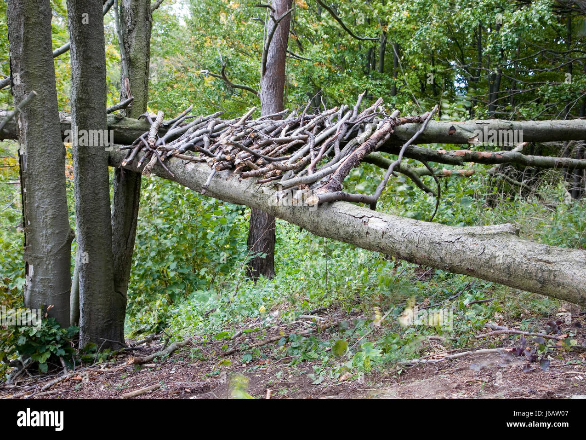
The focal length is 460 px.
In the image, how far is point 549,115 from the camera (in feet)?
37.1

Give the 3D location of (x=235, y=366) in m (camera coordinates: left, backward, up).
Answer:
(0.53, -4.20, -1.34)

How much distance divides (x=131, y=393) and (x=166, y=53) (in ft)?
65.5

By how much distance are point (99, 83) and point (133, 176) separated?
1054 mm

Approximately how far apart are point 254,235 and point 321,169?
17.5ft

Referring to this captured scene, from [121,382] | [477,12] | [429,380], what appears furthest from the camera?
[477,12]

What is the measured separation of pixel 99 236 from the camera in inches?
193

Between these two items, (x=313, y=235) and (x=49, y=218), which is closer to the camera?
(x=49, y=218)

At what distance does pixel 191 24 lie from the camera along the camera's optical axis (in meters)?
20.4

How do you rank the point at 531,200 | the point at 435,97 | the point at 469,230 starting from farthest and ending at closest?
the point at 435,97
the point at 531,200
the point at 469,230

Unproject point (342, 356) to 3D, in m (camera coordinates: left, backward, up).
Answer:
(-0.41, -3.76, -1.12)

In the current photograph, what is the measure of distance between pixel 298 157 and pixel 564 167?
375 centimetres

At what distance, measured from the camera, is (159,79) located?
67.4 ft

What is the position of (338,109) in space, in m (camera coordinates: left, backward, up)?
(-0.52, -5.23, 1.27)

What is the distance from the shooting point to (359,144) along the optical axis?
3.94 m

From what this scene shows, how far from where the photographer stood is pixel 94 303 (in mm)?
4944

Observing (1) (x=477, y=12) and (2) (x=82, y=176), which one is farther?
(1) (x=477, y=12)

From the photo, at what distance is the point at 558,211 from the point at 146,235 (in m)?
6.28

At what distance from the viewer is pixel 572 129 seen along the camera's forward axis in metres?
4.73

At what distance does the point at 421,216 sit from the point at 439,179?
124 centimetres

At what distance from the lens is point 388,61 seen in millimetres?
20830

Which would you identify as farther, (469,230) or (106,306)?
(106,306)

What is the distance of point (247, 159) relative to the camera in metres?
3.83
